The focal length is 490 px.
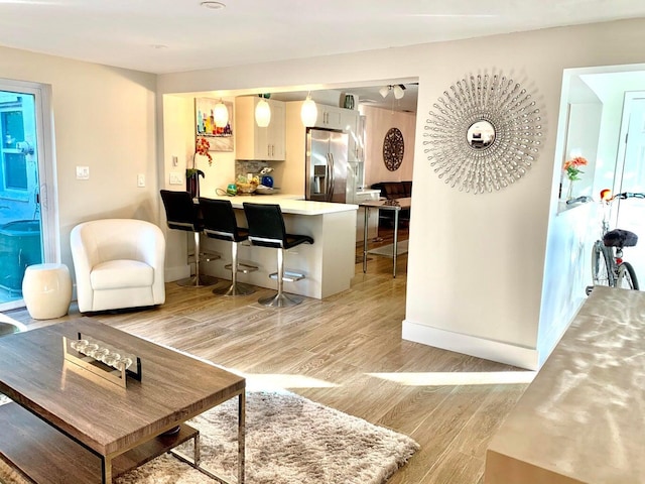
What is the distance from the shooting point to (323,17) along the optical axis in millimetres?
2971

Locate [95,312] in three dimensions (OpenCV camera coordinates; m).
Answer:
(-2.03, 0.63, 4.38)

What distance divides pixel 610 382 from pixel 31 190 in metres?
4.87

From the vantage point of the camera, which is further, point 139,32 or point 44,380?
point 139,32

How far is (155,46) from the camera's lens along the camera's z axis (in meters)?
3.94

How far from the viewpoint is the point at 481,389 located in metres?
3.12

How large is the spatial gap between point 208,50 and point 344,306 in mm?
2617

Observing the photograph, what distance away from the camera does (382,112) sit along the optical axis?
31.6 feet

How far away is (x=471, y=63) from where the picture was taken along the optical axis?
341cm

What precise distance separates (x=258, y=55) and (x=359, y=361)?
2647mm

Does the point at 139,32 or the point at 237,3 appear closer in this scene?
the point at 237,3

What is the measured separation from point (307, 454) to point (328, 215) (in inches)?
115

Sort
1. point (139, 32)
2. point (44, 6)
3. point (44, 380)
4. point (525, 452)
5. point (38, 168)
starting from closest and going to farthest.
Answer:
point (525, 452) < point (44, 380) < point (44, 6) < point (139, 32) < point (38, 168)

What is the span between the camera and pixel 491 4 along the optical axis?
265 cm

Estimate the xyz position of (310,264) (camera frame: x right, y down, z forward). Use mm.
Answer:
(-120, 235, 5070)

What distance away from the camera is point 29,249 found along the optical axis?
4586 millimetres

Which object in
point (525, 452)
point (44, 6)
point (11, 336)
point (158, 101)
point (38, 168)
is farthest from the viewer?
point (158, 101)

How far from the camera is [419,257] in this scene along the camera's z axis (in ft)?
12.6

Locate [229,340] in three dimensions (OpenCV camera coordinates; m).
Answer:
(-0.73, 0.77, 3.85)

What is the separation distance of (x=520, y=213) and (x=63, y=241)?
160 inches

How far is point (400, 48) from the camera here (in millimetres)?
3670

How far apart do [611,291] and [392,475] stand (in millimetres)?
1245

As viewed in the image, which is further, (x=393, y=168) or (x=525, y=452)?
(x=393, y=168)
